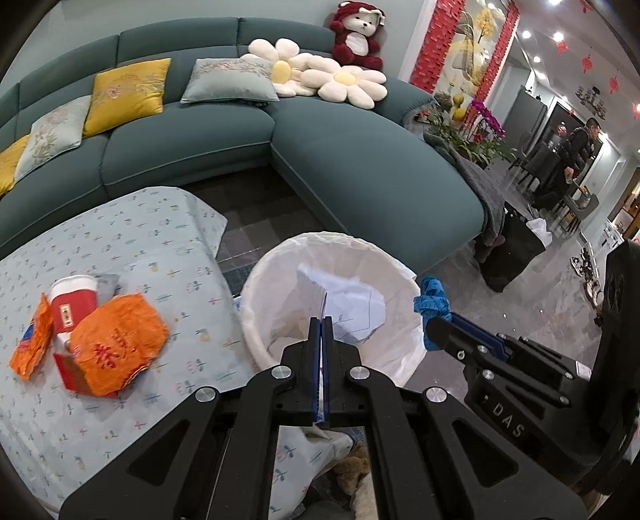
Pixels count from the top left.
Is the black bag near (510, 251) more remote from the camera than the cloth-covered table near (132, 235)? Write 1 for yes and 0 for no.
1
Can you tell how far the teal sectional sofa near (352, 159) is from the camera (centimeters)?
The distance from the camera to the teal sectional sofa near (352, 159) is 69.6cm.
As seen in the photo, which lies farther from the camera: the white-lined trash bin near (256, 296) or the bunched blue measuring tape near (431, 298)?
In this photo, of the white-lined trash bin near (256, 296) and the bunched blue measuring tape near (431, 298), the more distant one is the white-lined trash bin.
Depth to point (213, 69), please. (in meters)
Point (213, 69) appears at a camera distance of 0.785m.
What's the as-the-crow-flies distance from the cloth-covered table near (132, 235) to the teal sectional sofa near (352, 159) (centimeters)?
The vector from the cloth-covered table near (132, 235) to the teal sectional sofa near (352, 159) has a length of 61.3cm.
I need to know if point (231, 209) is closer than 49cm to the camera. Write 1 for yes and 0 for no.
0
